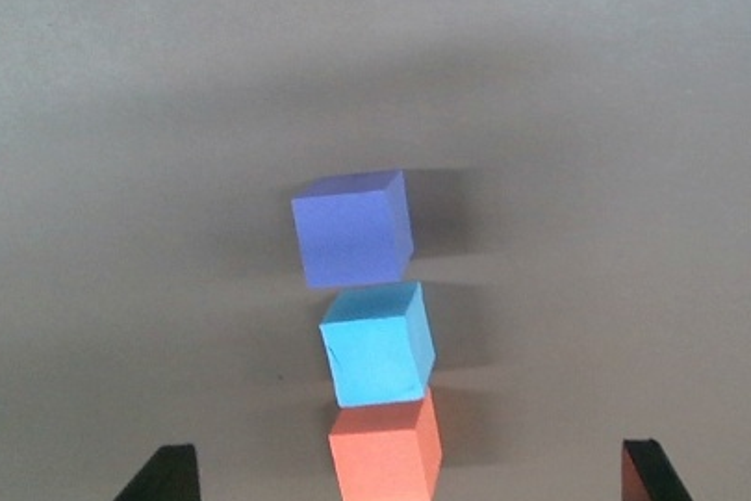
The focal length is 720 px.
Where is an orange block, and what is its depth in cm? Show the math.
Location: (386, 448)
Edge pixels: (336, 467), (440, 445)
Size in the image = √((440 − 336)² + (467 − 445)²) = 106 px
Real size ≈ 7.5 cm
Distance = focal length × real size ÷ size in the image = 720 × 7.5 ÷ 106 = 50.9 cm
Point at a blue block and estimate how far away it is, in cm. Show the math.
Location: (373, 327)
Edge pixels: (326, 353), (431, 338)
Size in the image = √((431 − 326)² + (353 − 338)²) = 106 px
Real size ≈ 7.4 cm
Distance = focal length × real size ÷ size in the image = 720 × 7.4 ÷ 106 = 50.3 cm
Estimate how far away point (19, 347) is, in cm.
57.1
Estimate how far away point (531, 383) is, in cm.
52.5
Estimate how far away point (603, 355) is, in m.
0.512
